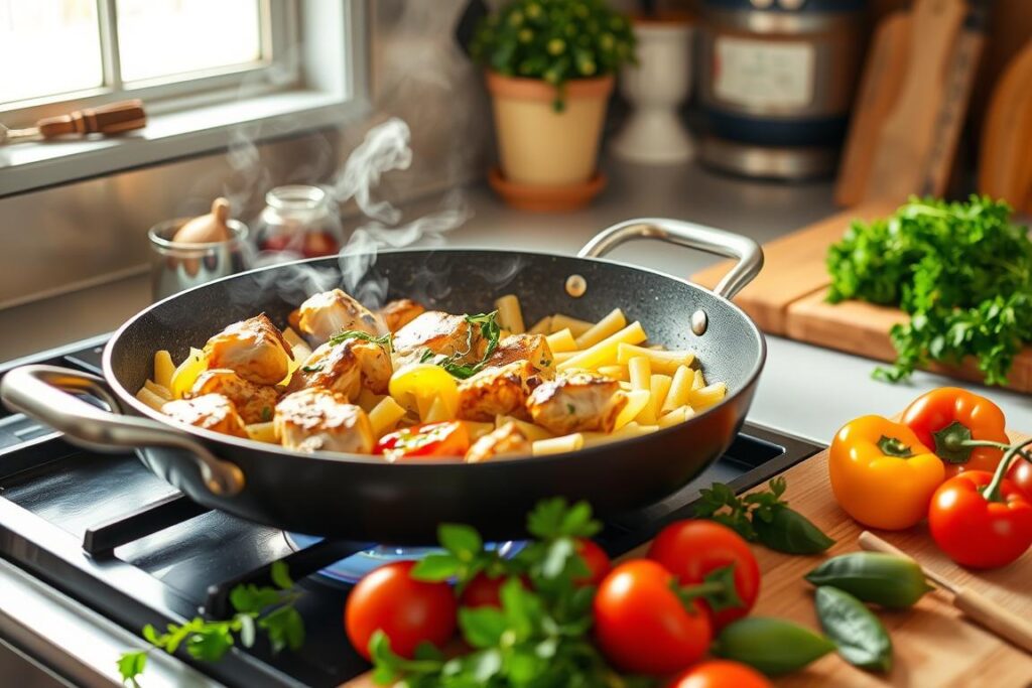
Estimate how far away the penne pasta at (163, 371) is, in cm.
108.9
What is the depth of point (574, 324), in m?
1.195
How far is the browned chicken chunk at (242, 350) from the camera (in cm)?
104.8
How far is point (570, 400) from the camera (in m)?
0.998
